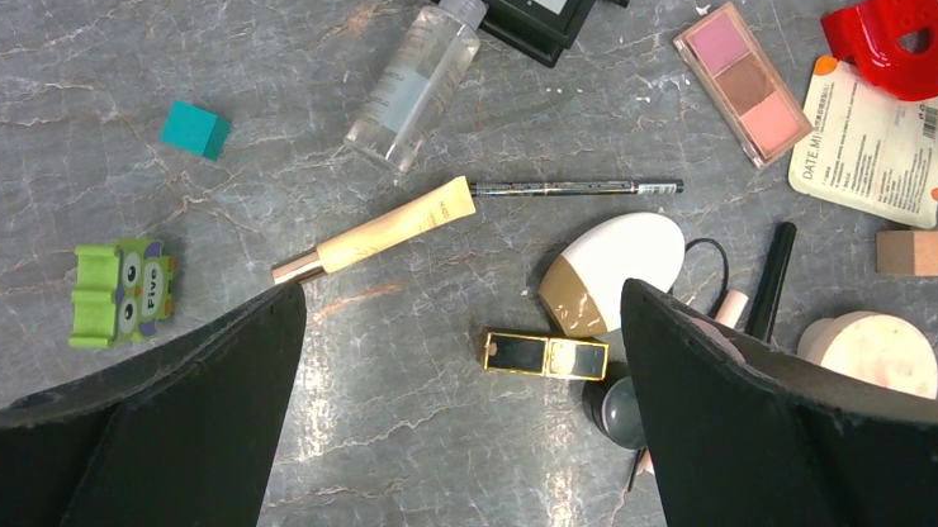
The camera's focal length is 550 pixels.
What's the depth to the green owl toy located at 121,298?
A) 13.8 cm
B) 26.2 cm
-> B) 26.2 cm
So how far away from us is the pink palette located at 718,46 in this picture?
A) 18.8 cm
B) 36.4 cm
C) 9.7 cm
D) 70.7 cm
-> B) 36.4 cm
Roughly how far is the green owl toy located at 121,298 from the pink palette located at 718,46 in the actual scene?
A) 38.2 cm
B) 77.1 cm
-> A) 38.2 cm
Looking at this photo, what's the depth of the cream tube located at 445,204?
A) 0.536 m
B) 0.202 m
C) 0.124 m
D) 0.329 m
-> D) 0.329 m
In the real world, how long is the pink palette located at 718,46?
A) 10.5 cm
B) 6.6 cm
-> A) 10.5 cm
